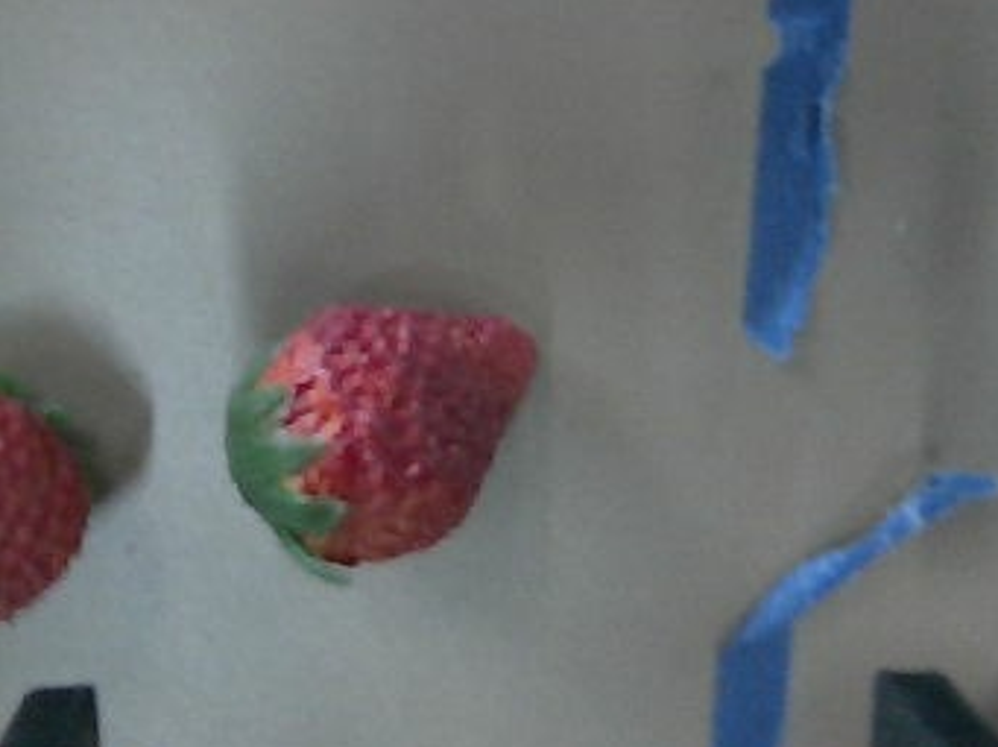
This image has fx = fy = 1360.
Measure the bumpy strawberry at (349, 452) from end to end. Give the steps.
True size ≈ 3.8 cm
Edges: (274, 528), (486, 317)
Apparent size = √((486 − 274)² + (528 − 317)²) = 299 px
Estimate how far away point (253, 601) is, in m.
0.186
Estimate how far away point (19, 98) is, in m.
0.173
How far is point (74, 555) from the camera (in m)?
0.170
